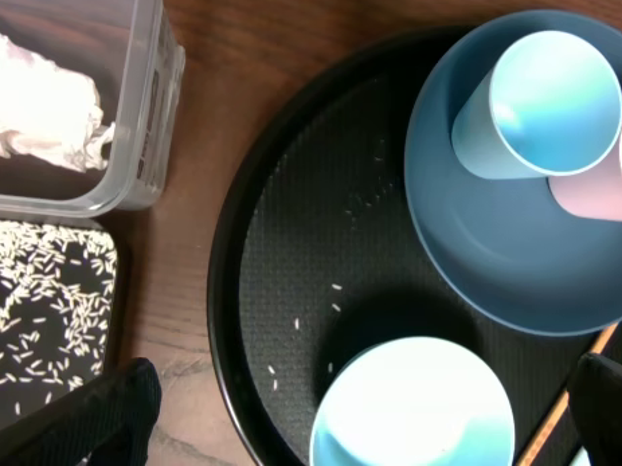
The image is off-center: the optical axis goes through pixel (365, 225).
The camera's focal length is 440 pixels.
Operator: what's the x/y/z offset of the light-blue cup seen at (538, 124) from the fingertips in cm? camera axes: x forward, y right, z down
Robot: [18.1, 11.0, -9.8]
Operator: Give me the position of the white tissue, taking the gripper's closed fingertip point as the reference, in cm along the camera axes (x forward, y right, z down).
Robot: [13.9, -17.7, -9.4]
